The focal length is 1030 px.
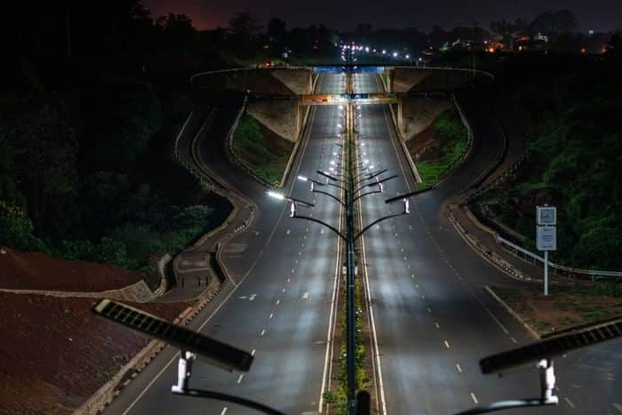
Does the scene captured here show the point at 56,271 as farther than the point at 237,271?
No

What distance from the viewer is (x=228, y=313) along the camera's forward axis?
5537cm

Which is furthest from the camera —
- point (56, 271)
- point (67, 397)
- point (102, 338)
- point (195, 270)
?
point (195, 270)

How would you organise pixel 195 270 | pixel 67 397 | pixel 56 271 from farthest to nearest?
1. pixel 195 270
2. pixel 56 271
3. pixel 67 397

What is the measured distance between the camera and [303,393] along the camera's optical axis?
3871 cm

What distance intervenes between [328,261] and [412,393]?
32719 mm

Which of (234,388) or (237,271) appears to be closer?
(234,388)

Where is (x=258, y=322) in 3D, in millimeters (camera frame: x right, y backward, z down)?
(-2652, -52777, 5874)

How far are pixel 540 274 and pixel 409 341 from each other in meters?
21.0

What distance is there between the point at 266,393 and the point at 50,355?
836 cm

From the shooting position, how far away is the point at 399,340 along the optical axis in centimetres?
4834

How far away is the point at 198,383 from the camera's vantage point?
40.1 meters

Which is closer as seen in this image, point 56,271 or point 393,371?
point 393,371

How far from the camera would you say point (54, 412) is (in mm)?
34390

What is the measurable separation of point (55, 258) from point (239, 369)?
44680 mm

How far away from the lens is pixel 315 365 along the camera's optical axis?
142ft

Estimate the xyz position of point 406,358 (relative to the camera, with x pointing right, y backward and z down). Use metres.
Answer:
(4.12, -44.66, 6.51)

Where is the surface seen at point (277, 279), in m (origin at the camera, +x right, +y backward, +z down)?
(-2.12, -65.35, 4.55)

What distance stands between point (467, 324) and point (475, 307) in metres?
4.58

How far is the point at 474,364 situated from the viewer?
43.0m

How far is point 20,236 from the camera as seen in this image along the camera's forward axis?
56884 millimetres

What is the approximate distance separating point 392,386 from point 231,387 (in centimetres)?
618

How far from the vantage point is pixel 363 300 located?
58.5 m
